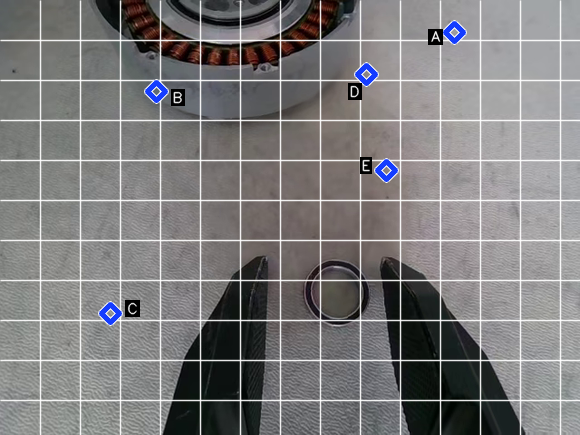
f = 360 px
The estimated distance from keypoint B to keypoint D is 78 millimetres.
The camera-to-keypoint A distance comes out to 151 millimetres.
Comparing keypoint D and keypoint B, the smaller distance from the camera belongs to keypoint B.
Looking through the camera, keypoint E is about 126 millimetres away.
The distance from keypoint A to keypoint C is 170 millimetres.
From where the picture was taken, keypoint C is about 105 millimetres away.
